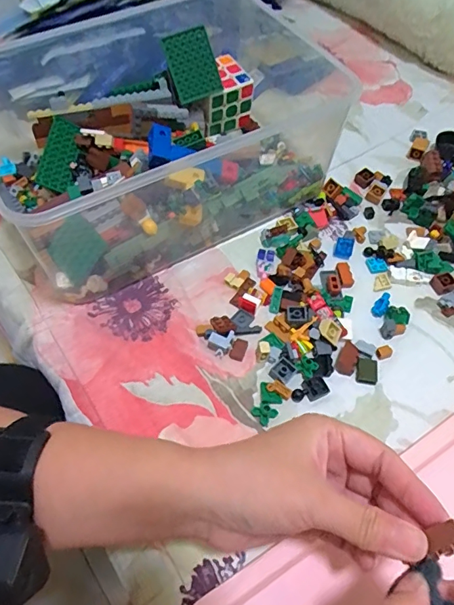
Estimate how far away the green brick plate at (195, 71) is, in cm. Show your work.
Edges: (181, 31), (201, 99)
Real span ≈ 7.4 cm
Span in pixels = √((201 - 181)² + (99 - 31)²) = 71 px
Focal length ≈ 450 px
Distance = focal length × real span / span in pixels = 450 × 7.4 / 71 = 46.9 cm
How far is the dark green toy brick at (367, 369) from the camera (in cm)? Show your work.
Edges: (366, 357), (366, 384)
Real span ≈ 2.2 cm
Span in pixels = 384 - 357 = 27 px
Distance = focal length × real span / span in pixels = 450 × 2.2 / 27 = 36.7 cm
